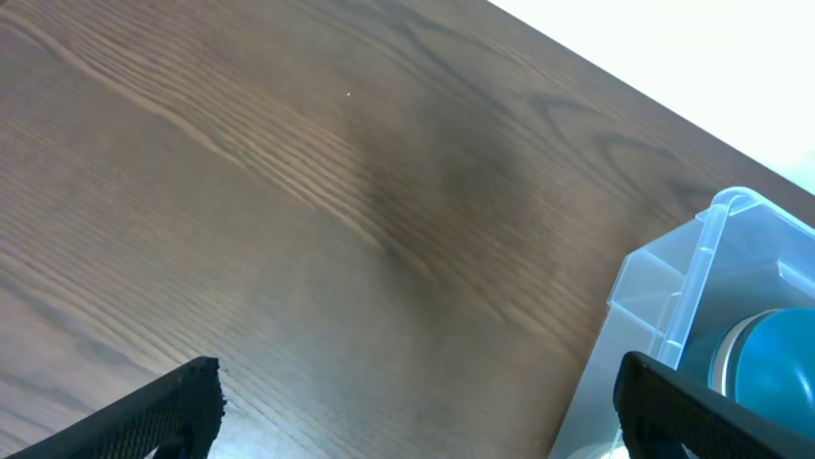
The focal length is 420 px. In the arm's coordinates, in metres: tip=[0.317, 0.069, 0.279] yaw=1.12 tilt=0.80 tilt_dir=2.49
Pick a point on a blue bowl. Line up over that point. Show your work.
Blue bowl: at (778, 351)
Where the gripper would land: (343, 369)
Offset right in the image ≈ 0.346 m
Offset up in the image ≈ 0.015 m
Image right, in the arm's axes = (cos(yaw), sin(yaw)) = (cos(1.12), sin(1.12)) = (0.436, 0.900)
Image up, in the arm's axes = (-sin(yaw), cos(yaw)) = (-0.900, 0.436)
Move = offset right × image right + offset up × image up = 0.346 × (0.436, 0.900) + 0.015 × (-0.900, 0.436) = (0.137, 0.318) m
Target = tip + move = (0.317, 0.069) + (0.137, 0.318) = (0.454, 0.387) m
Length of the move = √(0.137² + 0.318²) = 0.346 m
Lined up already (within 0.02 m)? 0.346 ≥ 0.02, so no
